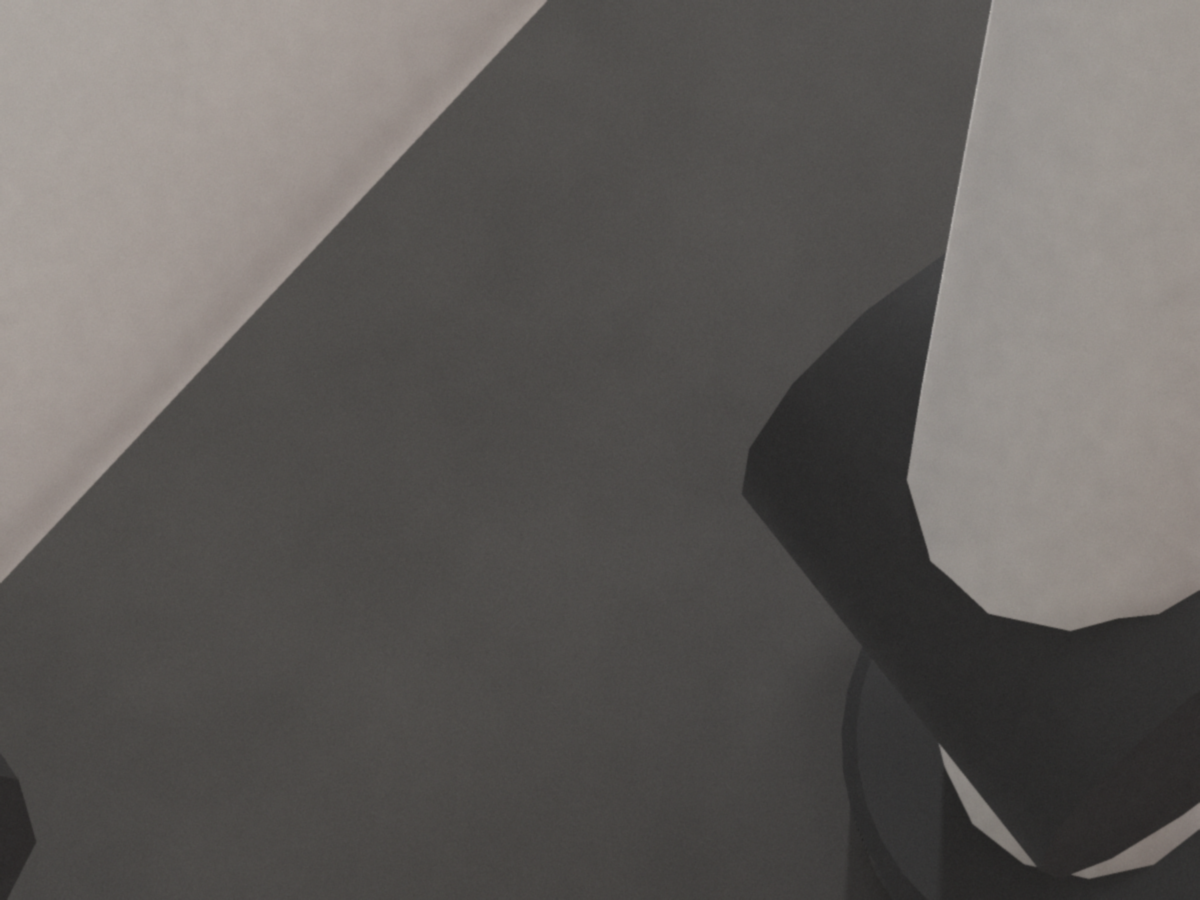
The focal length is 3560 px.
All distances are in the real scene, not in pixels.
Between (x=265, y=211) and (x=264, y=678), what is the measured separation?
57.4cm

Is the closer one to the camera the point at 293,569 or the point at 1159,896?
the point at 1159,896

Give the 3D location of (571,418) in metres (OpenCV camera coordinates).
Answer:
(-0.007, -0.008, 0.934)

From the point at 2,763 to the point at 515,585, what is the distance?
0.509 metres

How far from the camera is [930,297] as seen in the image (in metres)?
0.683

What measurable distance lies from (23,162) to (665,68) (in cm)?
62.6

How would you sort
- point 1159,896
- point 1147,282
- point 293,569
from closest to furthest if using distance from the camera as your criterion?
point 1147,282
point 1159,896
point 293,569

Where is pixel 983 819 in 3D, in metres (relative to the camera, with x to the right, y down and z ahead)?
(0.090, 0.086, 0.831)

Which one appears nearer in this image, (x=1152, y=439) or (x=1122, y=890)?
(x=1152, y=439)

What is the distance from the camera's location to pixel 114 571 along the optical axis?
3.084 ft

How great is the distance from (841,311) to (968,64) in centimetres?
7.7

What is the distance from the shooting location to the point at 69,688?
931mm

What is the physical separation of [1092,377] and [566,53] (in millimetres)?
417

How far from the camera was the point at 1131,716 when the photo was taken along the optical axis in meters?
0.654

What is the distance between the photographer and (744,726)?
90.0cm

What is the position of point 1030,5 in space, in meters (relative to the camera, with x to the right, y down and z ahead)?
(0.062, -0.064, 0.509)

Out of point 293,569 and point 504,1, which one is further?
point 293,569

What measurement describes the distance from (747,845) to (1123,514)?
294 mm

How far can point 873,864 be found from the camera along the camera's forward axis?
86.2 centimetres

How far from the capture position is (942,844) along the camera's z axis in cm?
84.6

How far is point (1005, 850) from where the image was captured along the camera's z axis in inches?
33.21

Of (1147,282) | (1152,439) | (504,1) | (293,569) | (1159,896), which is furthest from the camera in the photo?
(293,569)

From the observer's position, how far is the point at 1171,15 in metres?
0.479
